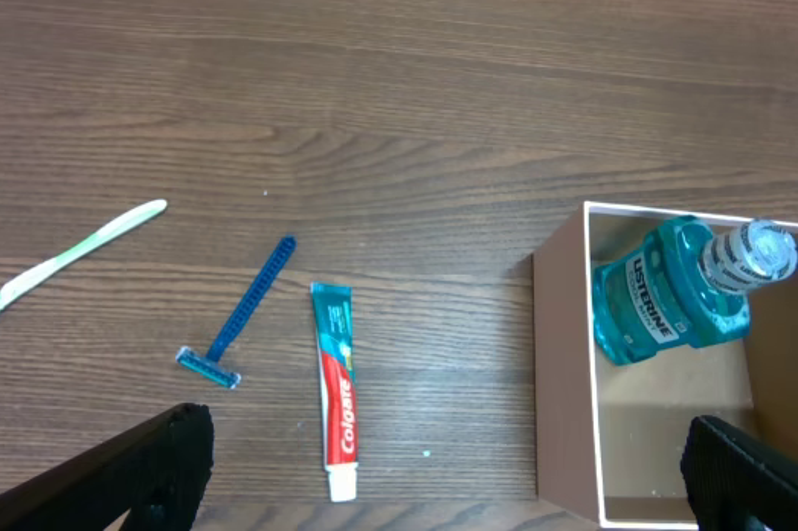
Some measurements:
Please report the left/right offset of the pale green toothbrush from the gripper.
left 228 millimetres
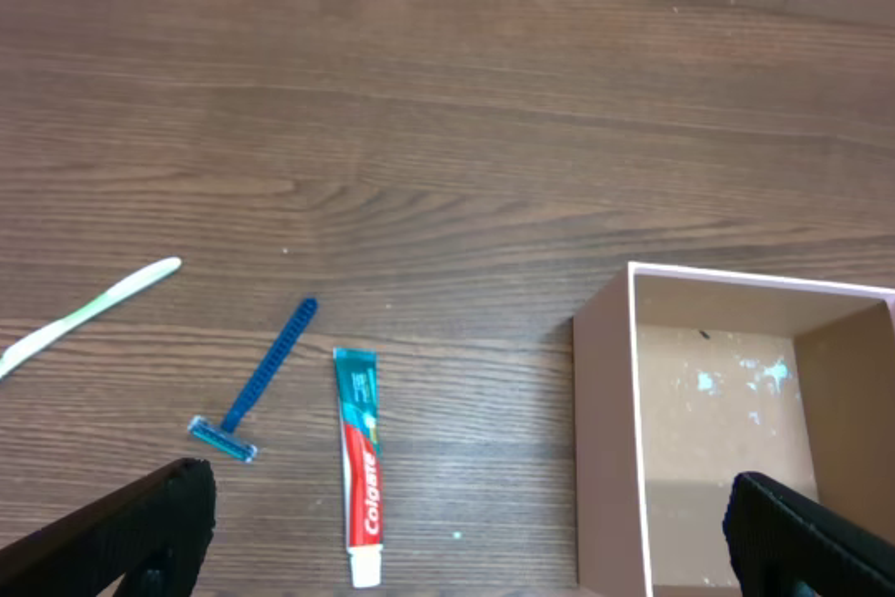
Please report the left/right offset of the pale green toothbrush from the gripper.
left 215 millimetres
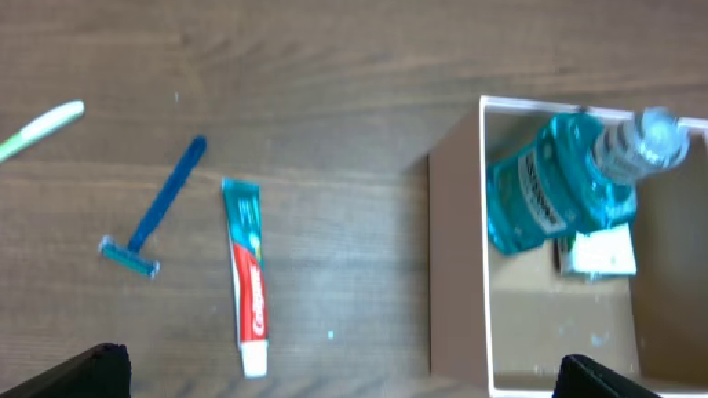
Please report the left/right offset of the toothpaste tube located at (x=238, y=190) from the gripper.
left 78 millimetres
